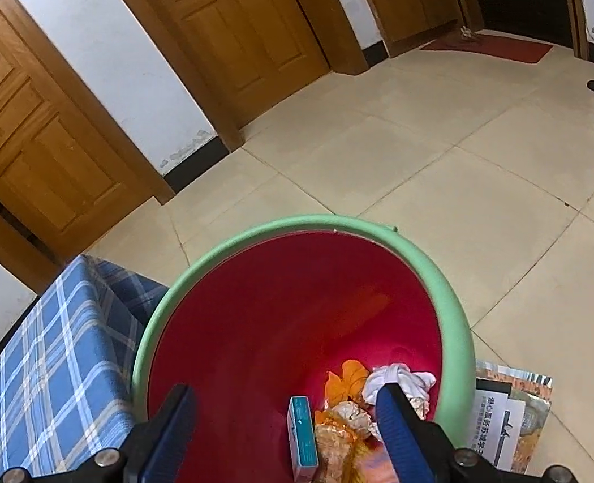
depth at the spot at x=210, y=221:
141.8 centimetres
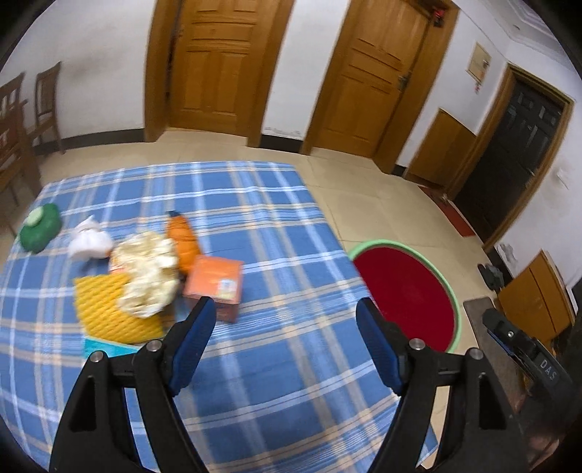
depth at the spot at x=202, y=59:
127.6 centimetres
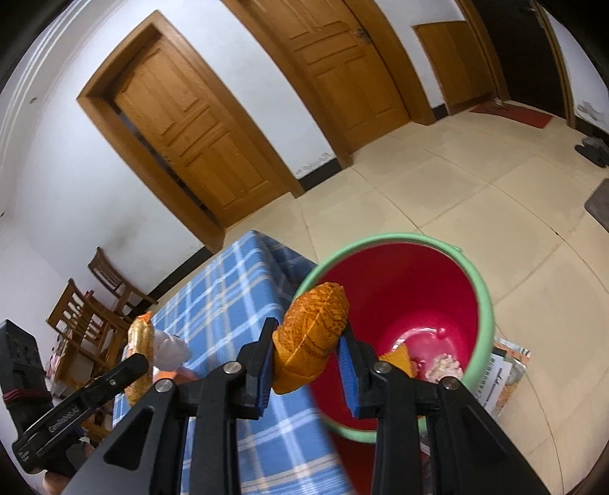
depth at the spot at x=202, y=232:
188.4 centimetres
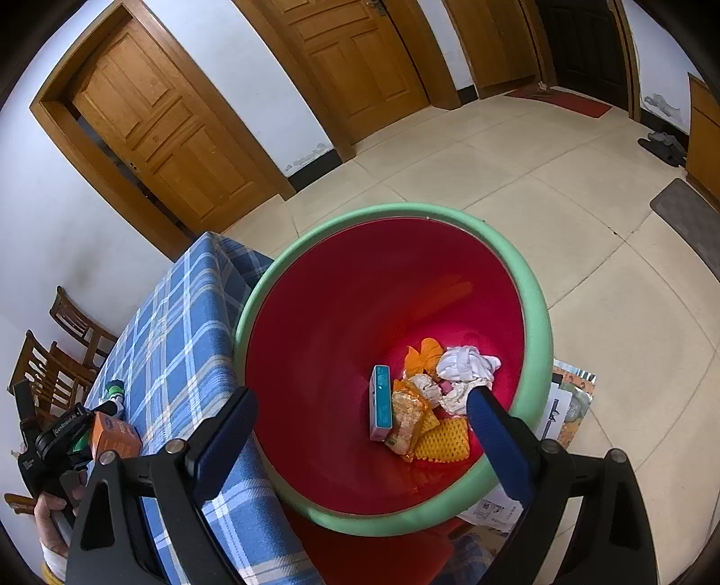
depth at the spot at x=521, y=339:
12.7 centimetres
